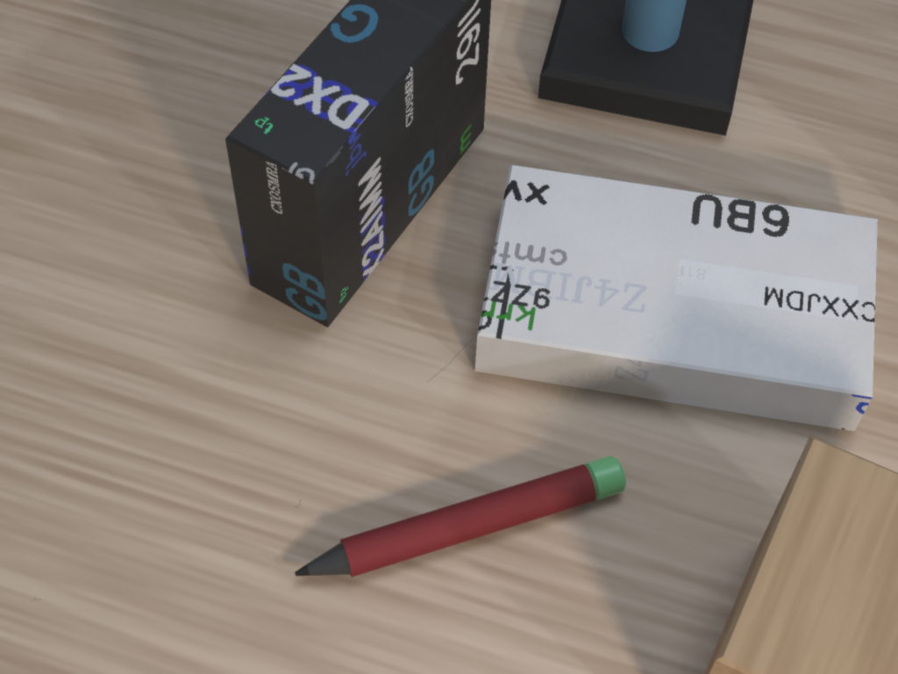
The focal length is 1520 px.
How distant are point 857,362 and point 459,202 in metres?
0.129

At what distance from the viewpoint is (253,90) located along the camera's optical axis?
19.13 inches

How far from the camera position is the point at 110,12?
503mm

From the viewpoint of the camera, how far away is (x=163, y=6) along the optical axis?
19.86 inches

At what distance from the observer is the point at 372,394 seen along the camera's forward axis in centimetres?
42.8

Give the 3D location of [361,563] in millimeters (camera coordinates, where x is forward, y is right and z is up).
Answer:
(393, -23, -59)

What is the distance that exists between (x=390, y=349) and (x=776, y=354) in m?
0.108

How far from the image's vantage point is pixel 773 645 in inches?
12.81

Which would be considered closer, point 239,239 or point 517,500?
point 517,500

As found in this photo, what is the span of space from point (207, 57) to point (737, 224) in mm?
181

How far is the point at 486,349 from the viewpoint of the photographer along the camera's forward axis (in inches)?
16.58

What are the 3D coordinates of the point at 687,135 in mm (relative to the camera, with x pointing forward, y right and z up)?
(480, 76, 64)

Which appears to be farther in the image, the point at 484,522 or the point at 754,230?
the point at 754,230

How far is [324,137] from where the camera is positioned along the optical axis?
38.8cm

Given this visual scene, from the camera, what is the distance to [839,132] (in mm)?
482

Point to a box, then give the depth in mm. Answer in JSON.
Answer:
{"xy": [356, 144], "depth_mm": 393}

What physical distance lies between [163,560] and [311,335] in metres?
0.079

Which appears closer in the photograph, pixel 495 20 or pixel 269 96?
pixel 269 96
